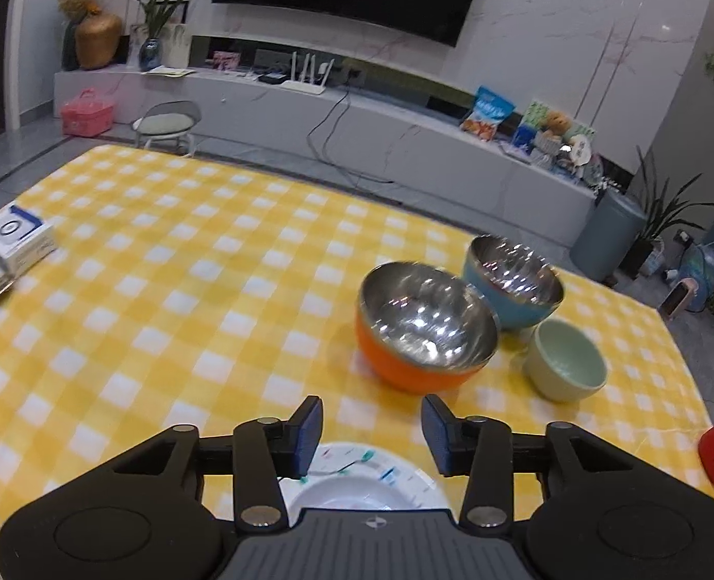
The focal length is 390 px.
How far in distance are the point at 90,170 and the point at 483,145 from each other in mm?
1517

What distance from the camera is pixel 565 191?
155.0cm

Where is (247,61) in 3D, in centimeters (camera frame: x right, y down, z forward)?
(-56.0, -115.4, 164.1)

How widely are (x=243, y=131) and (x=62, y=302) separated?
1.54 m

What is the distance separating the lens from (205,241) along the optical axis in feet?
1.37

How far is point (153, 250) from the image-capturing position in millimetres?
387

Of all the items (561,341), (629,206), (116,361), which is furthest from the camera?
(629,206)

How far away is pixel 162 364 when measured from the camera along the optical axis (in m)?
0.28

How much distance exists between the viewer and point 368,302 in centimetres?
32.0

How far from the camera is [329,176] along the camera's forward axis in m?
1.58

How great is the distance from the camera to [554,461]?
7.5cm

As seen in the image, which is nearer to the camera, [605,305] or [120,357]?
[120,357]

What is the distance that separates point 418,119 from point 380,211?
4.001 feet

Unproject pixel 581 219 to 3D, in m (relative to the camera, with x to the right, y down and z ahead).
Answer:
(1.069, -0.354, 1.606)

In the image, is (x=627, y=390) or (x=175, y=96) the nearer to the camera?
(x=627, y=390)

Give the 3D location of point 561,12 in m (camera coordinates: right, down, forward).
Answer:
(0.914, -1.306, 1.240)

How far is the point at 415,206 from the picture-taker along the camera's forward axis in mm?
1558

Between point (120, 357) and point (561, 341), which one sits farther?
point (561, 341)

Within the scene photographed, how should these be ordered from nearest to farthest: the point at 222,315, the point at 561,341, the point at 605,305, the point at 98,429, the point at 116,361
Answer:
the point at 98,429, the point at 116,361, the point at 222,315, the point at 561,341, the point at 605,305

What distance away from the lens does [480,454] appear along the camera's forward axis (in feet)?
0.26

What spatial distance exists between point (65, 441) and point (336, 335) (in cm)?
25.7

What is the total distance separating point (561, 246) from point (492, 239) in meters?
1.52

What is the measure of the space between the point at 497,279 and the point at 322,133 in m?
1.37
